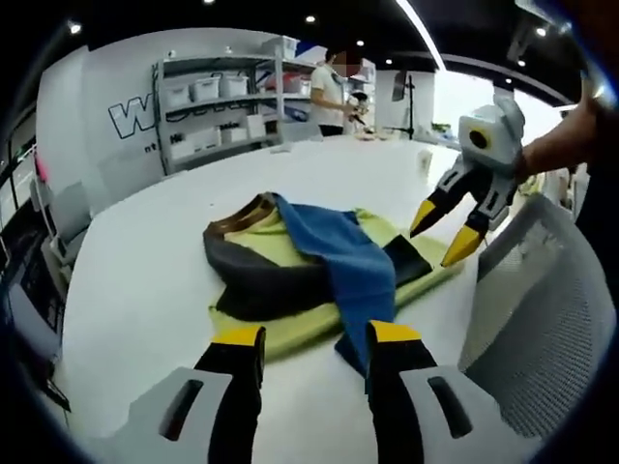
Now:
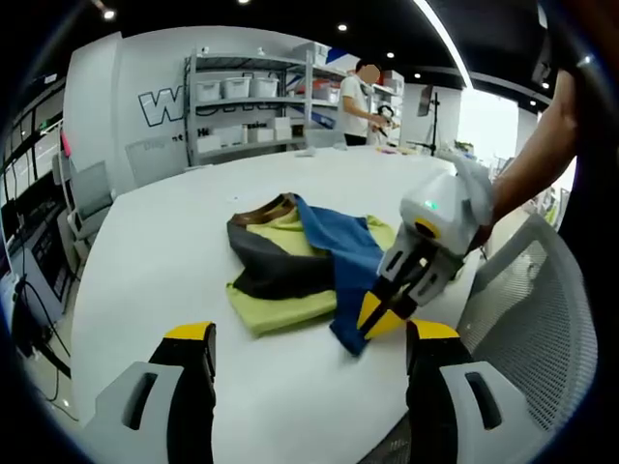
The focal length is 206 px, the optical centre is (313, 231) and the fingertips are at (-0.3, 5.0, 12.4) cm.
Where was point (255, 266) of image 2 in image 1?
[238, 282]
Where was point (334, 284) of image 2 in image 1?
[333, 295]
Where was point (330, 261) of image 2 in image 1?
[323, 268]
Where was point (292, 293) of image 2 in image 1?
[286, 310]
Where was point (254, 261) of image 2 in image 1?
[236, 277]
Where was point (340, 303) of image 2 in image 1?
[343, 317]
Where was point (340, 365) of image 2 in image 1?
[348, 388]
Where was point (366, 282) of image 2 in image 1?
[369, 288]
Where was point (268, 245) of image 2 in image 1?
[250, 255]
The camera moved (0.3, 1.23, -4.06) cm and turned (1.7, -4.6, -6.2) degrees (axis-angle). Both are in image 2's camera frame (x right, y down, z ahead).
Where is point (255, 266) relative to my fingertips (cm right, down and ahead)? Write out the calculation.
In image 1: (238, 282)
Lens distortion: too large to triangulate
Depth by eye ≈ 27.4 cm
Right of the camera ≈ -8.0 cm
Down from the camera ≈ 4.8 cm
Offset = (right, down, depth) - fingertips = (-8.0, 4.8, 27.4) - (-0.3, 5.0, 12.4) = (-7.7, -0.2, 15.0) cm
If I closed now, would that point be between the fingertips? no
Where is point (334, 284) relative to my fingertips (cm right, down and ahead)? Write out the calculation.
In image 1: (333, 295)
Lens distortion: small
Corrected for the turn = (333, 295) rotated by (-1.7, 4.6, 6.2) degrees = (343, 305)
Shift in y = 305 - 284 = 21 px
Pixels from centre = 305 - 231 = 74 px
Depth = (focal length * move down - pixels from centre * move ahead) / shift = (206 * 1.23 - 74 * (-4.06)) / 21 = (253.38 - (-300.44)) / 21 = 553.82 / 21 = 26.4 cm
Right of the camera ≈ 2.7 cm
Down from the camera ≈ 7.0 cm
Offset = (right, down, depth) - fingertips = (2.7, 7.0, 26.4) - (-0.3, 5.0, 12.4) = (3.0, 2.0, 14.0) cm
If I closed now, would that point be between the fingertips? no
